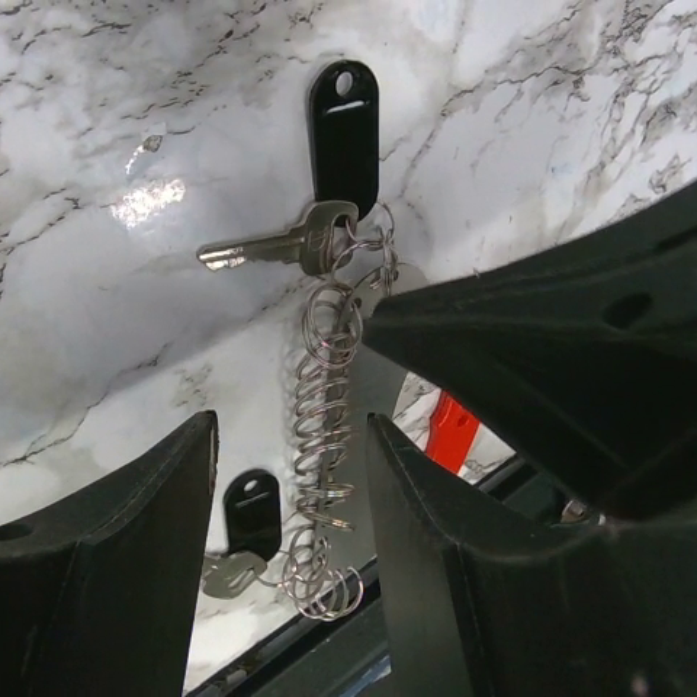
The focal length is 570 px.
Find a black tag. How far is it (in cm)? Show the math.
Location: (344, 93)
Edges: (344, 61), (344, 199)
Size in the image = 199 - 61 = 138 px
True size ≈ 3.8 cm
Distance = focal length · true size / size in the image = 570 · 3.8 / 138 = 15.7 cm
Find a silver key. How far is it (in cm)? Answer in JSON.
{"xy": [231, 574], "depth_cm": 22.2}
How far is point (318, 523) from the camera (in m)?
0.24
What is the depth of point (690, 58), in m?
0.25
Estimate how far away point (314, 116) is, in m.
0.16
